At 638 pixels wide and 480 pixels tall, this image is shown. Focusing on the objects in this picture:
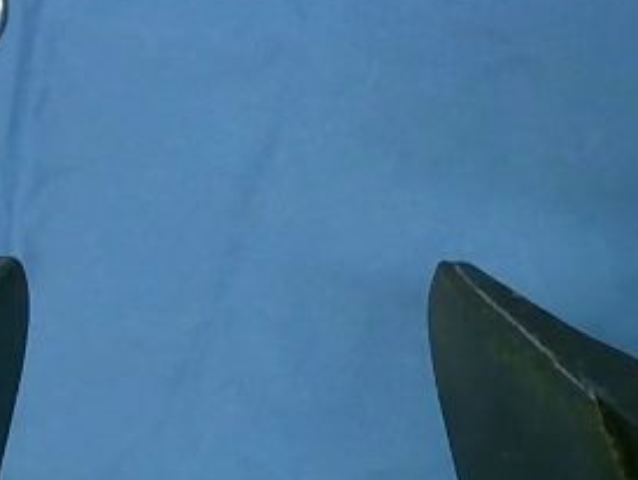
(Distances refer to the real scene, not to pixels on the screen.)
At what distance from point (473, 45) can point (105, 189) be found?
13.6cm

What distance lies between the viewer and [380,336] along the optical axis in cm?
30.3

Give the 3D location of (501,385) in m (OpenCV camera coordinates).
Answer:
(0.021, 0.017, 0.113)

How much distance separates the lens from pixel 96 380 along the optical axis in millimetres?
333

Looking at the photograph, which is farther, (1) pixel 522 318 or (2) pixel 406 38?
(2) pixel 406 38

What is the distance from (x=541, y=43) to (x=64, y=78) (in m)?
0.165

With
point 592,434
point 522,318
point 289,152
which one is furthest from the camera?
point 289,152

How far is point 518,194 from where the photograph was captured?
28.6cm

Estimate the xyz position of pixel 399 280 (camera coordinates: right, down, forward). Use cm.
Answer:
(2.5, 1.2, 29.9)

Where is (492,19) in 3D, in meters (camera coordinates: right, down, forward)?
(0.053, -0.067, 0.281)

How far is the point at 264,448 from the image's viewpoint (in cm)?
31.8

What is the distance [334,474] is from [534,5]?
0.163 metres

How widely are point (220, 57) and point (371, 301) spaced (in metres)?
0.095

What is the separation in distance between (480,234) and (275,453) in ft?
0.333

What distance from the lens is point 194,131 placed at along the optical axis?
0.311 metres

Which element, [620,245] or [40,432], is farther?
[40,432]

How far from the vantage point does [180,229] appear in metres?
0.317

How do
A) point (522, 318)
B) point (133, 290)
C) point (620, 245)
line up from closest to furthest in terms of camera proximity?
1. point (522, 318)
2. point (620, 245)
3. point (133, 290)

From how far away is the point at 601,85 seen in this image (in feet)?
0.903

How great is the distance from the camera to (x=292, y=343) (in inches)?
12.24

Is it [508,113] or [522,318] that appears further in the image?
[508,113]

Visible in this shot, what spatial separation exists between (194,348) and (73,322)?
0.048 metres

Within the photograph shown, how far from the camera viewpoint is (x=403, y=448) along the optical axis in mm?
305
